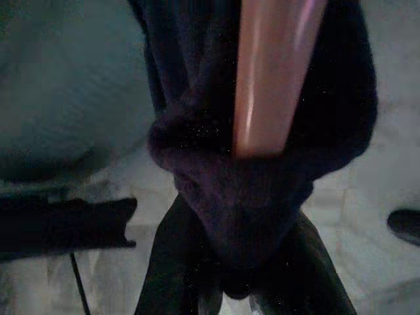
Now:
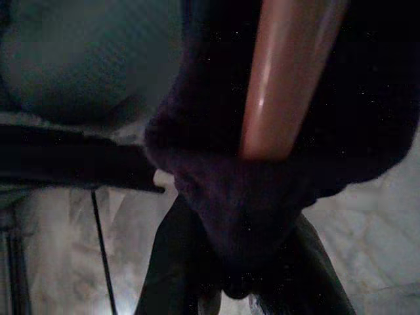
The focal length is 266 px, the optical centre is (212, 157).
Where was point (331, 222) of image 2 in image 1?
hidden
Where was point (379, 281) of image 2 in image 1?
[359, 292]
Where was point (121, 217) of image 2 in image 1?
[101, 267]
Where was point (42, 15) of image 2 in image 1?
out of view
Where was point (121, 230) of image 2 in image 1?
[103, 281]
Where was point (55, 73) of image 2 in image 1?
[13, 136]
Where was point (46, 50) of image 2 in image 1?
[2, 116]
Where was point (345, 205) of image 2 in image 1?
[315, 222]
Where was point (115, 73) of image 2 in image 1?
[73, 129]
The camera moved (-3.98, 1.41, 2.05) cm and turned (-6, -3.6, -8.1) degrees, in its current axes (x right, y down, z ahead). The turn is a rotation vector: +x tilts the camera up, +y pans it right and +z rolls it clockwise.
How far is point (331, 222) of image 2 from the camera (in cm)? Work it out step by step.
In image 1: hidden, so can't triangulate
Depth by eye ≈ 60.9 cm
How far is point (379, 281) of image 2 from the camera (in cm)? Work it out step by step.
In image 1: (359, 292)
Lens distortion: small
Corrected for the turn = (359, 292) rotated by (6, 3.6, 8.1) degrees = (355, 282)
Parallax in x = 355 - 379 = -24 px
Pixels from centre = 355 - 212 = 143 px
Depth = (focal length * move right - pixels from centre * move ahead) / parallax = (266 * (-3.98) - 143 * 2.05) / (-24) = (-1058.68 - 293.15) / (-24) = -1351.83 / (-24) = 56.3 cm
